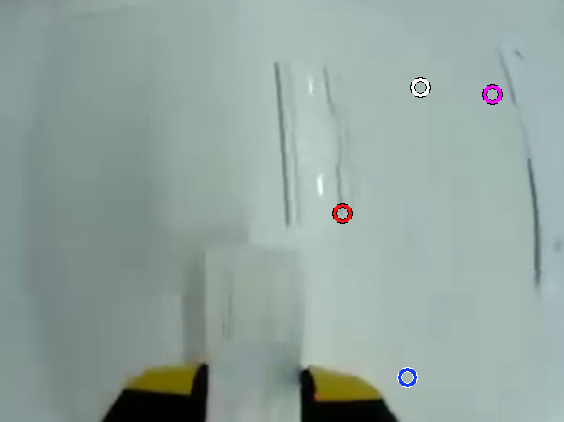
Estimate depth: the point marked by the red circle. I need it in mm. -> 169
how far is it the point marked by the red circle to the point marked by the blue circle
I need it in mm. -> 117
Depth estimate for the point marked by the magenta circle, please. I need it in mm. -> 209
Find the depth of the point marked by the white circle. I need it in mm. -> 190
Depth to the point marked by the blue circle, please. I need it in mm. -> 170
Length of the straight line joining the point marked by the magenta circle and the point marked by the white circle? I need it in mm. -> 89
